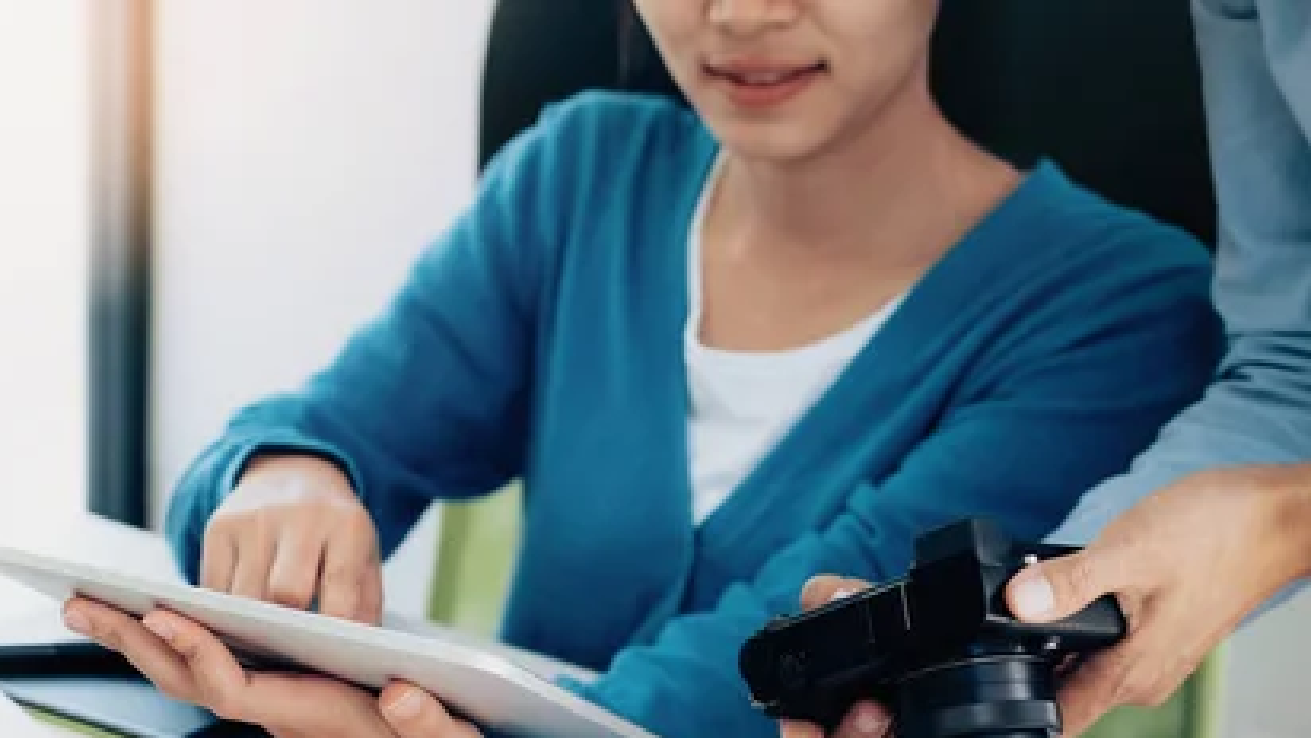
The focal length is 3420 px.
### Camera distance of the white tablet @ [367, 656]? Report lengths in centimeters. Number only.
117.8

